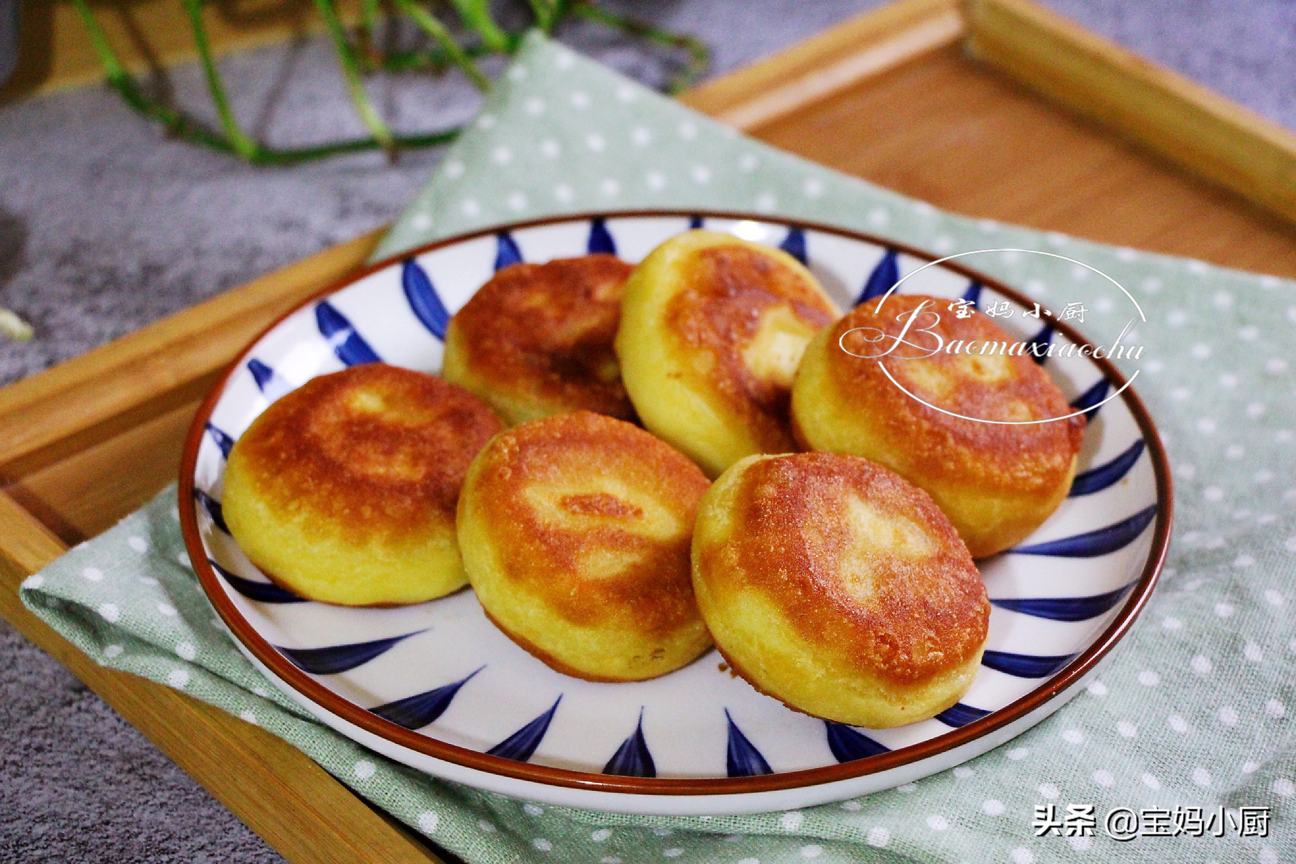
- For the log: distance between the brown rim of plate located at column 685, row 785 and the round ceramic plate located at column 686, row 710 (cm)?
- 3.6 cm
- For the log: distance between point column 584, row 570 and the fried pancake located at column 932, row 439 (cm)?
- 8.6 cm
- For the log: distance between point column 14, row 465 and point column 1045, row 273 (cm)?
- 28.9 cm
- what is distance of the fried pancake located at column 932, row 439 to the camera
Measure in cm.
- 39.3 cm
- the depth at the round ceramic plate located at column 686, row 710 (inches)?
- 15.0 in
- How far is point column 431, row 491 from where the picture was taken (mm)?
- 396 mm
